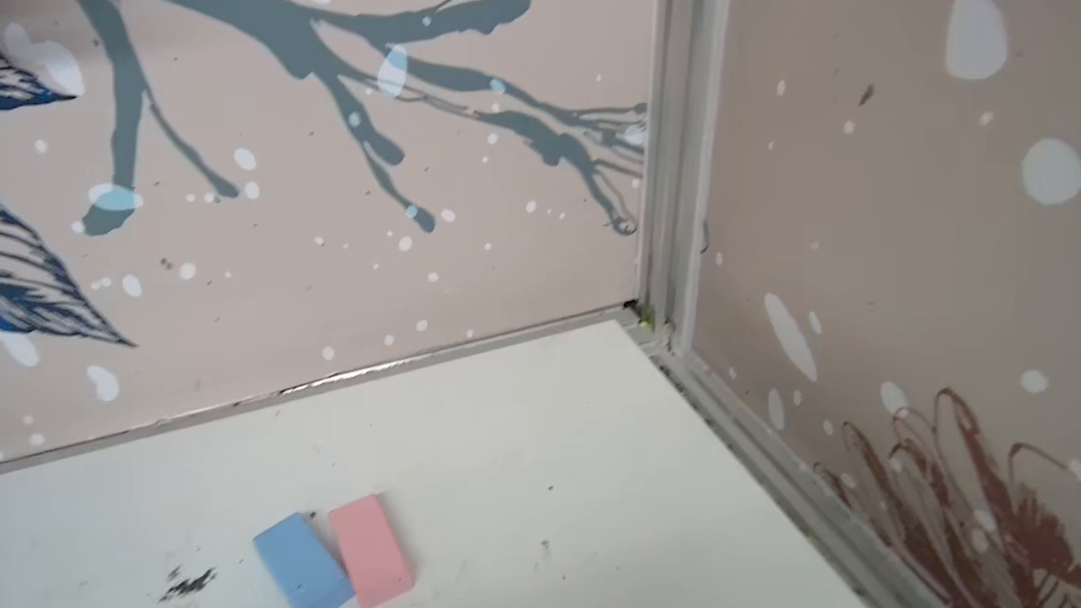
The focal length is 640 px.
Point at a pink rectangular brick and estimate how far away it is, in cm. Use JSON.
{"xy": [375, 564], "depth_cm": 34.2}
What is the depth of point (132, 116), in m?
0.406
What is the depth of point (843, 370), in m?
0.391
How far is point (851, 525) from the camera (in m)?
0.409
